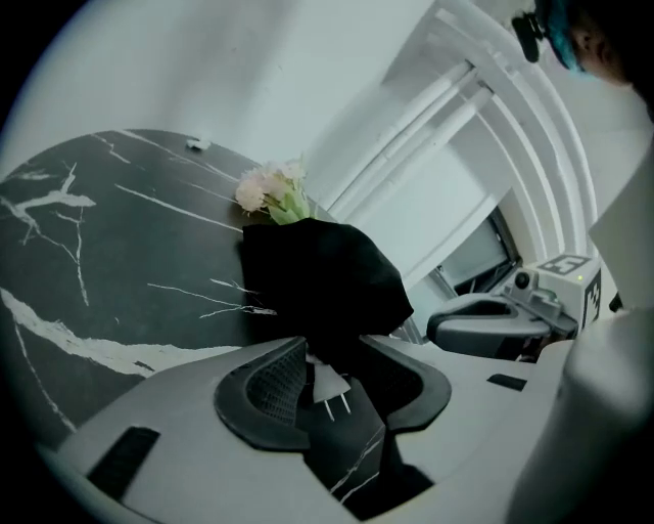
Question: Find the depth of point (405, 361).
Answer: The estimated depth of point (405, 361) from the camera is 6.4 cm.

Question: Please determine how far apart point (274, 154) and point (369, 345) are.
Answer: Measured in 3D, the distance from point (274, 154) to point (369, 345) is 75.8 cm.

Question: At what distance from the camera does point (270, 362) appear?
Answer: From where the picture was taken, point (270, 362) is about 6.9 cm away.

